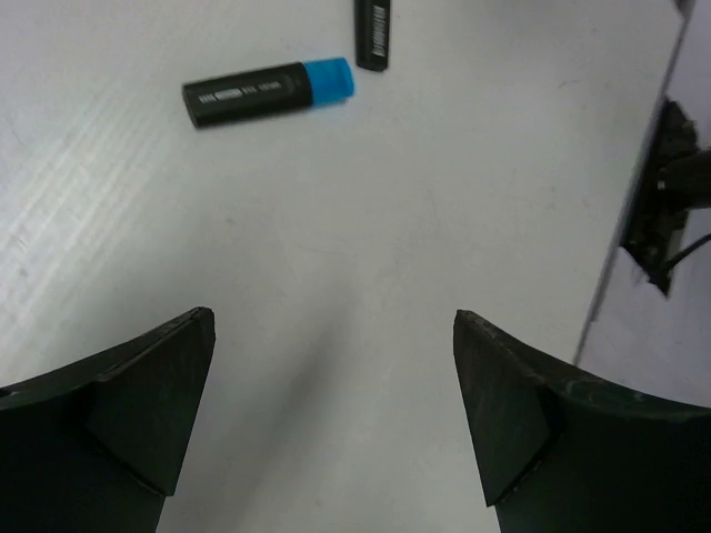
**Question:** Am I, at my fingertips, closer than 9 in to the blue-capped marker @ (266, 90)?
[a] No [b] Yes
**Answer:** b

